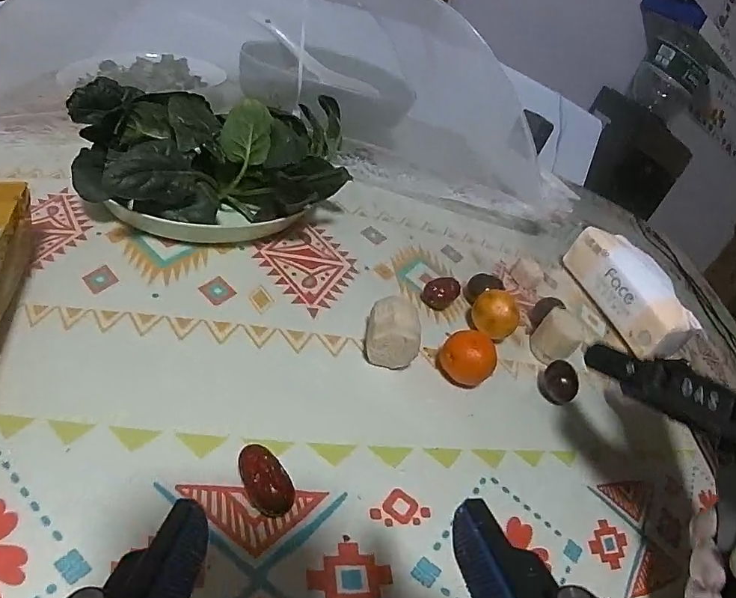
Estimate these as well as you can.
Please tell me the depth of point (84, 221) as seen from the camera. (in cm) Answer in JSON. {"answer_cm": 26.6}
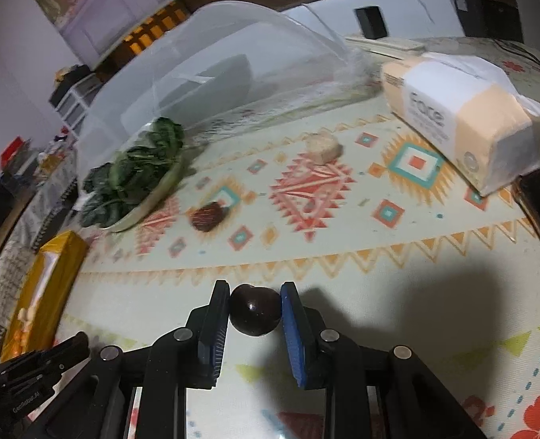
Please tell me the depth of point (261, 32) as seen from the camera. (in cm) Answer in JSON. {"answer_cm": 25.5}
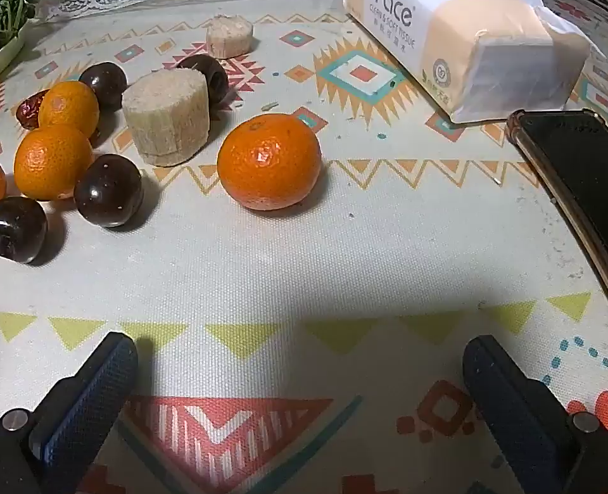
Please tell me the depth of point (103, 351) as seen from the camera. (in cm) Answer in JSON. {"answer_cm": 9.5}
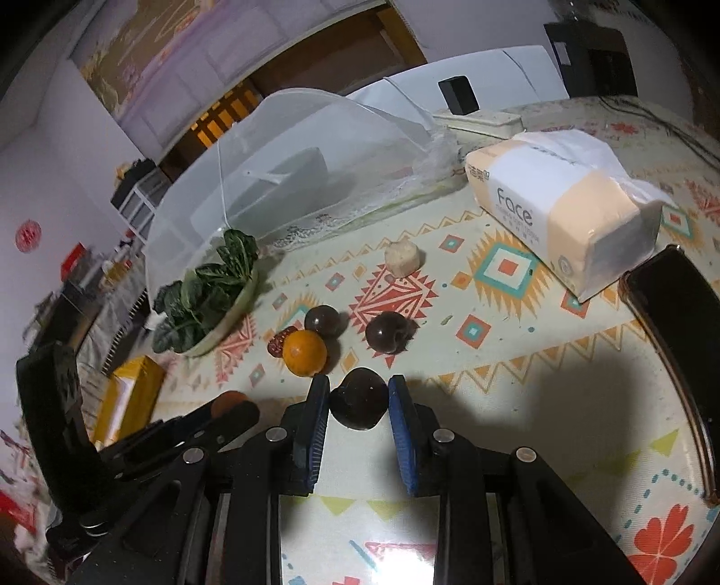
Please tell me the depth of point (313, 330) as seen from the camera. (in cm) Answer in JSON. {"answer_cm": 20.8}
